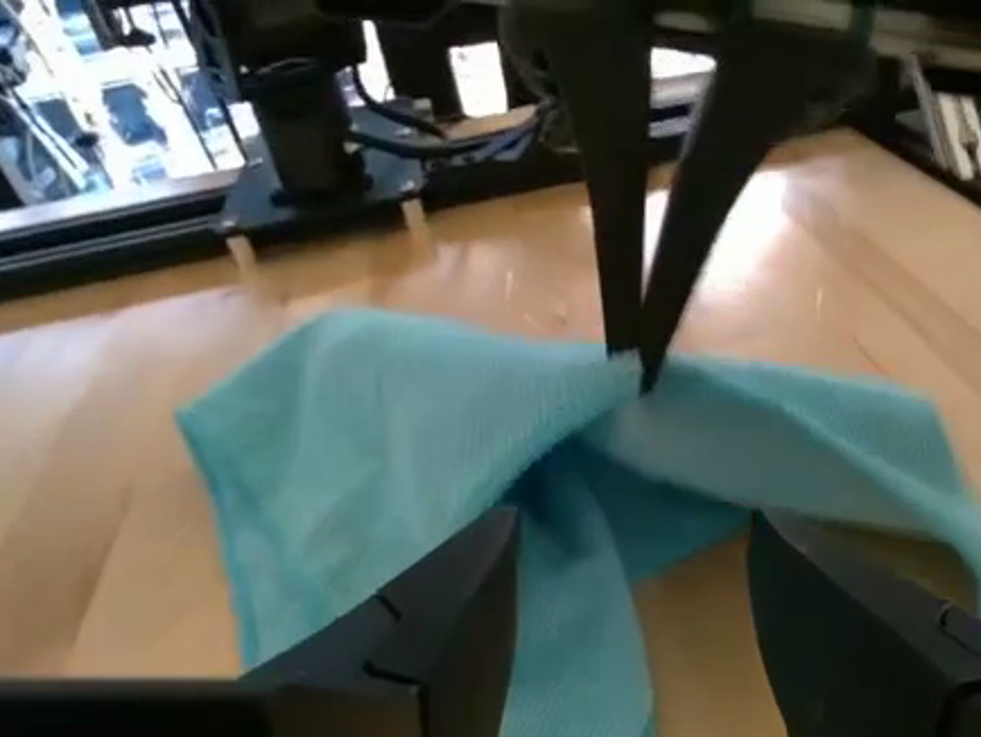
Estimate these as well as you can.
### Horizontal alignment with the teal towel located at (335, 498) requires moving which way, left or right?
left

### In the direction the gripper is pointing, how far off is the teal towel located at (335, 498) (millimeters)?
128 mm

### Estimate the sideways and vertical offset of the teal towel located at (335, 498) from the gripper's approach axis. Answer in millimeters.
left by 93 mm, down by 57 mm

